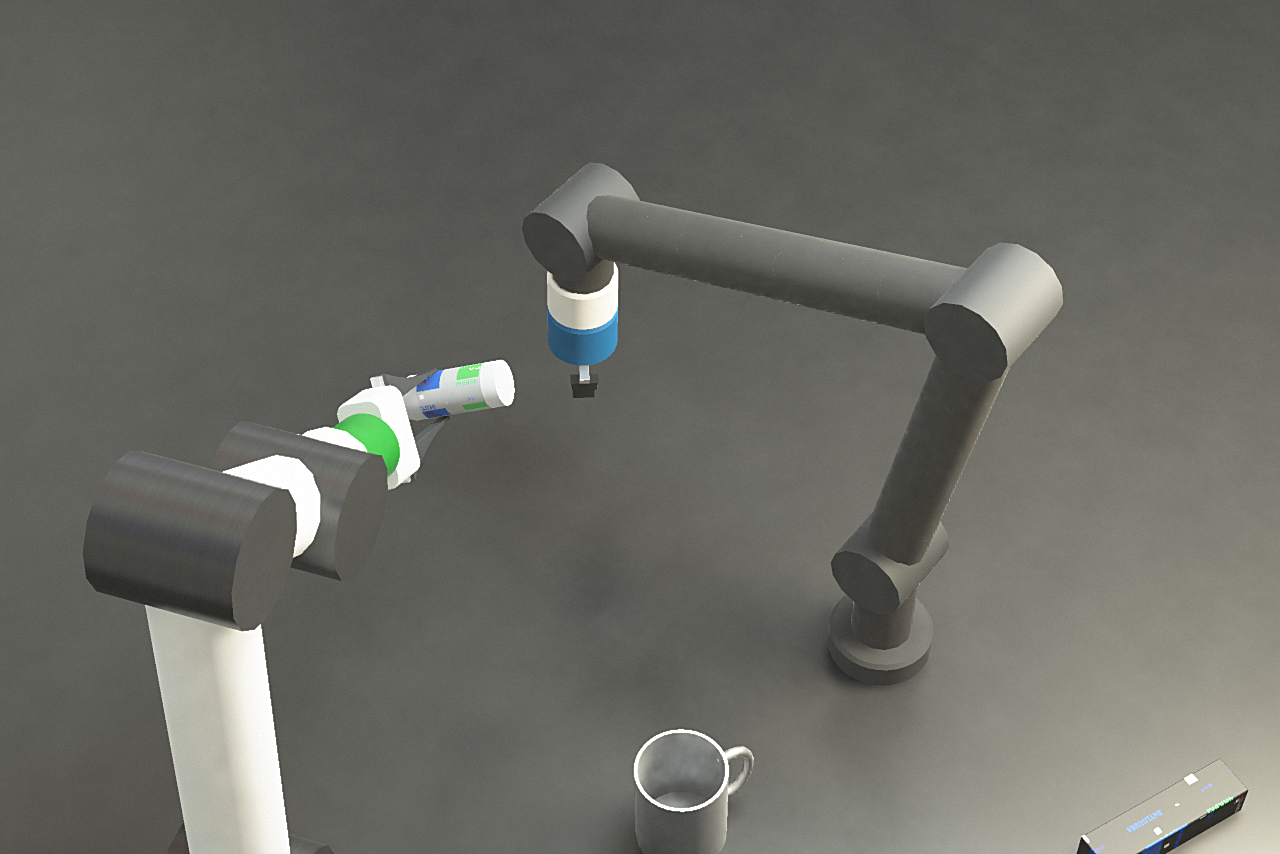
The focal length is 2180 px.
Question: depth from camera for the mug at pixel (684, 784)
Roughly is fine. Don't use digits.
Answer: two hundred thirteen centimetres

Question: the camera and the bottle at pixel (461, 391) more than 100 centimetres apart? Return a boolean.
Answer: true

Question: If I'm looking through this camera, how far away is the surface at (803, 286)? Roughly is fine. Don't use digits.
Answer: one hundred ninety-one centimetres

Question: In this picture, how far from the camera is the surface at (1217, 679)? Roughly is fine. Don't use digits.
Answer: two hundred twenty-two centimetres

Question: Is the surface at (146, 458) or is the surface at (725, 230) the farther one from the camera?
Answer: the surface at (725, 230)

